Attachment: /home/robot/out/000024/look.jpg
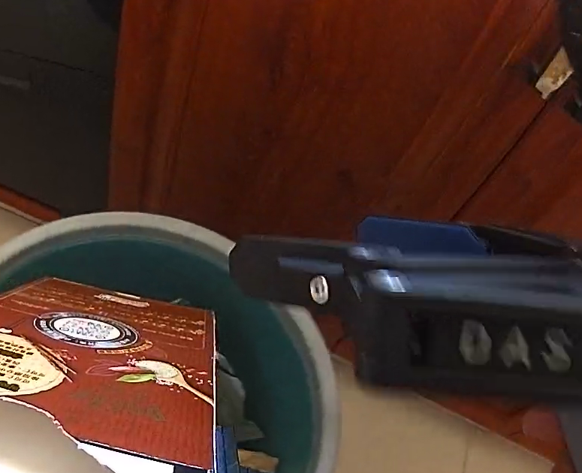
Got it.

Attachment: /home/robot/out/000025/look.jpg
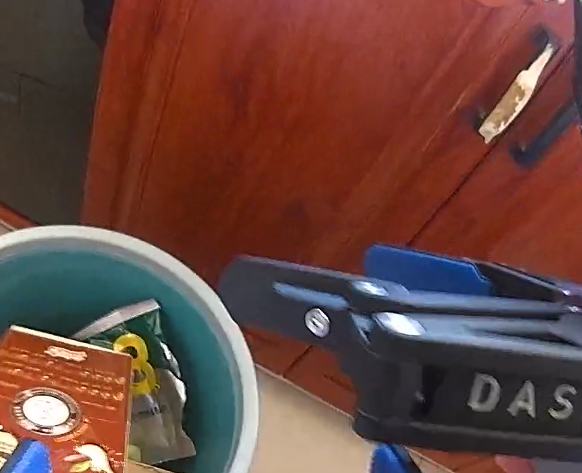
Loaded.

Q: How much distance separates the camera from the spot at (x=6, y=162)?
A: approx. 57.8 centimeters
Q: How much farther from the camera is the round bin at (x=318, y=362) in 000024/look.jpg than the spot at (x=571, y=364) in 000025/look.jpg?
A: 17.9 centimeters
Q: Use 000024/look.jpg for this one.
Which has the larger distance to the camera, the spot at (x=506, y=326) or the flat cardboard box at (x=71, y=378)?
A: the flat cardboard box at (x=71, y=378)
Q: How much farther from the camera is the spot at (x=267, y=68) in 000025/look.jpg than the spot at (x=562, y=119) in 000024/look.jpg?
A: 6.8 centimeters
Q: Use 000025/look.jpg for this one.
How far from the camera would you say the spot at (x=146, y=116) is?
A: approx. 46.5 centimeters
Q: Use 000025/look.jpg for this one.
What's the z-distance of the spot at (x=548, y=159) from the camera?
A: approx. 36.0 centimeters
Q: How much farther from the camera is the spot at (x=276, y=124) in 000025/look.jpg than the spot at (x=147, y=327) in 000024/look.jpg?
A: 25.6 centimeters
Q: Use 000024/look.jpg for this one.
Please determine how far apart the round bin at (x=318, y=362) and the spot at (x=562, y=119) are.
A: approx. 28.9 centimeters
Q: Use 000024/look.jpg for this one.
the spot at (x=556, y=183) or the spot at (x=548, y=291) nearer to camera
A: the spot at (x=548, y=291)
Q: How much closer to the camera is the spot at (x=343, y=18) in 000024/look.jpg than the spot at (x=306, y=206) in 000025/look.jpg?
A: 14.1 centimeters
